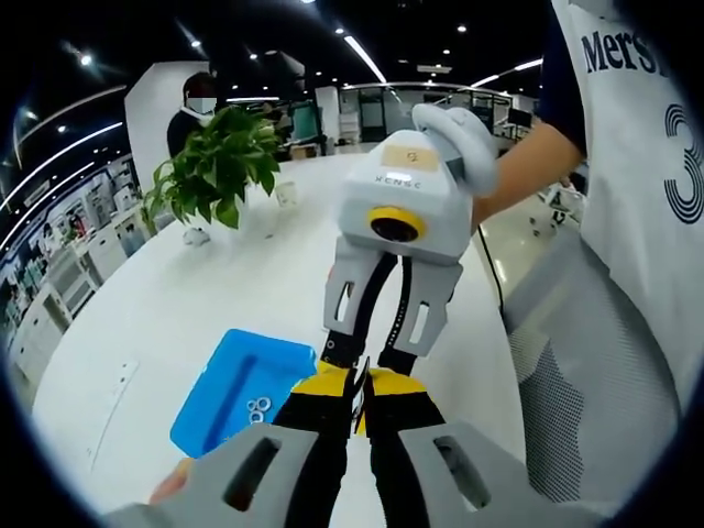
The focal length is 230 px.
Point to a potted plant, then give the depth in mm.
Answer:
[215, 165], 365 mm

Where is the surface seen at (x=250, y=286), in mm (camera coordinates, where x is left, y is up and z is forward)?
(202, -41, 409)

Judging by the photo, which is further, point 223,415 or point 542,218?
point 542,218

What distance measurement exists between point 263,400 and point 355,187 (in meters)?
0.25

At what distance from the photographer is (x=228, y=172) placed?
42.6cm

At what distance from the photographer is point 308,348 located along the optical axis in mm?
229

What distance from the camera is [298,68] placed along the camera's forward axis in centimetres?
128.3

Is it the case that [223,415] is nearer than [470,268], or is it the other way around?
[223,415]

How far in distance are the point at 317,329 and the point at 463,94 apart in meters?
6.72

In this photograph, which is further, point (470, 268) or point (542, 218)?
point (542, 218)

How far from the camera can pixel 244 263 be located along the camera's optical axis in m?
0.48

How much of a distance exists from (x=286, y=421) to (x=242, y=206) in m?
0.54

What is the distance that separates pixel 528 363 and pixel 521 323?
0.209 feet

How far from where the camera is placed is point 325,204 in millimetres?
718

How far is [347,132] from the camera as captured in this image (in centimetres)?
569.4

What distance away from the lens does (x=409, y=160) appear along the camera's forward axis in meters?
0.10

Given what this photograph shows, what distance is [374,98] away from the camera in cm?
503.8

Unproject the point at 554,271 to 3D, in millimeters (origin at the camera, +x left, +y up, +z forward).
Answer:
(-262, -8, 223)
